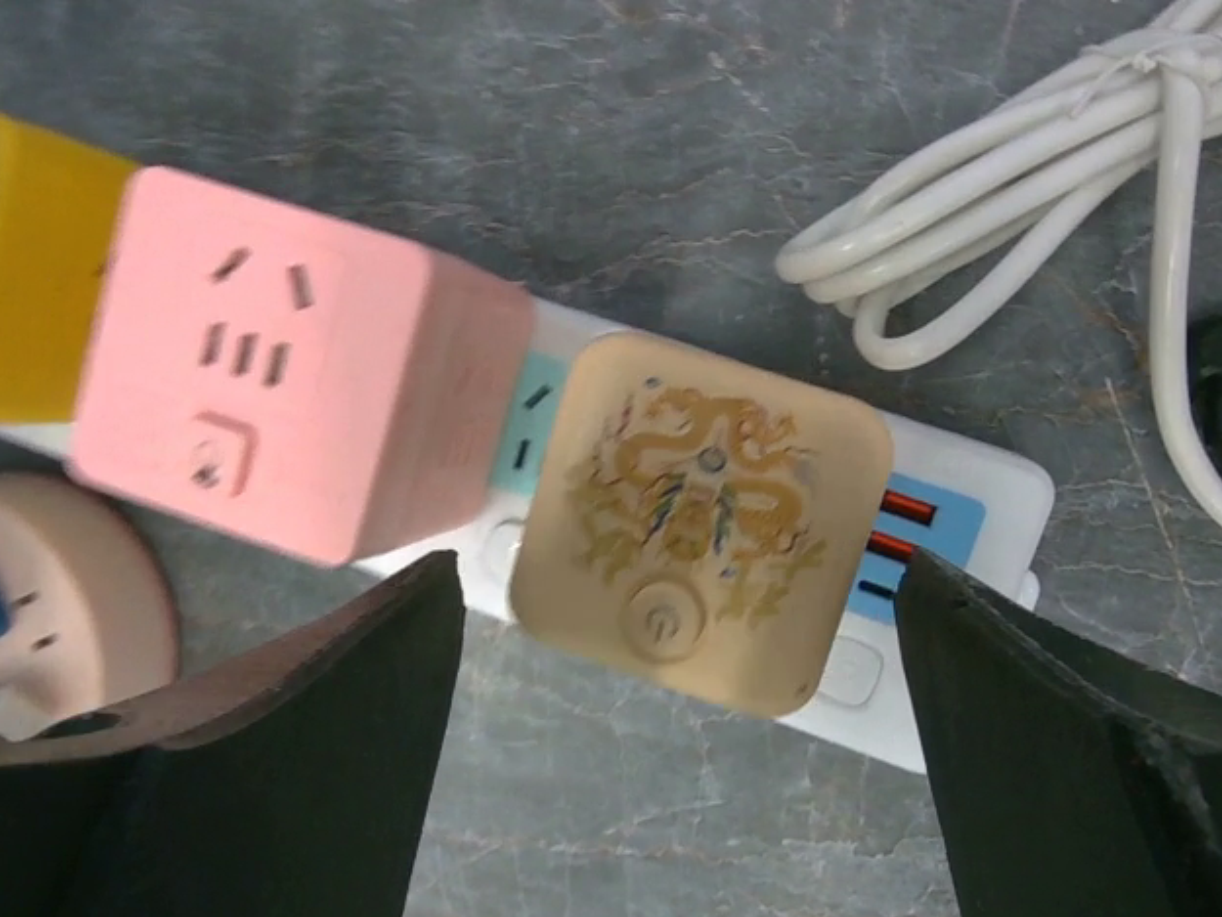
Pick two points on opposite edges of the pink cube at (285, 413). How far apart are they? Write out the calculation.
Physical size: about 5.8 cm
Edge pixels: (248, 538), (343, 221)
Apparent size = sqrt((343 - 248)^2 + (538 - 221)^2) = 331 px
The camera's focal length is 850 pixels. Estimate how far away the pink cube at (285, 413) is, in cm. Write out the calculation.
Distance = focal length * physical size / apparent size = 850 * 5.8 / 331 = 14.9 cm
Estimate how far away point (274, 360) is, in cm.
14.7
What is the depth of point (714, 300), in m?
0.224
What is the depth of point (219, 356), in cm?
14.8
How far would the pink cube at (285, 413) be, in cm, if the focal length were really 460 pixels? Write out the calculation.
Distance = focal length * physical size / apparent size = 460 * 5.8 / 331 = 8.1 cm
